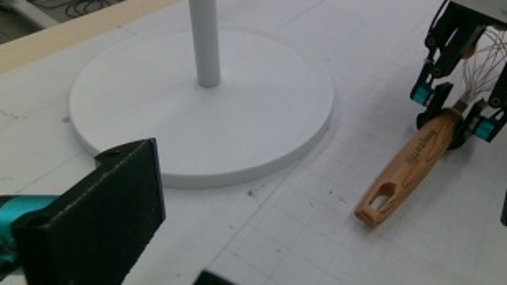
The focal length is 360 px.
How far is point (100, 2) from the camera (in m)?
1.821
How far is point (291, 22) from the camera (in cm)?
41.9
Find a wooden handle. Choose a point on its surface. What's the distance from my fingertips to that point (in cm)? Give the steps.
Where the fingertips would meet: pixel (327, 158), depth ~ 11.4 cm
Wooden handle: pixel (406, 171), depth ~ 23.1 cm
Ahead = object depth - fingertip depth = 23.1 - 11.4 = 11.7 cm
Right of the fingertips ~ 6.1 cm
Down from the fingertips ~ 1.6 cm
Straight-line distance = sqrt(ahead**2 + right**2 + down**2) = sqrt(11.7**2 + 6.1**2 + 1.6**2) = 13.3 cm
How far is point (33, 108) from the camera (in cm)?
27.2
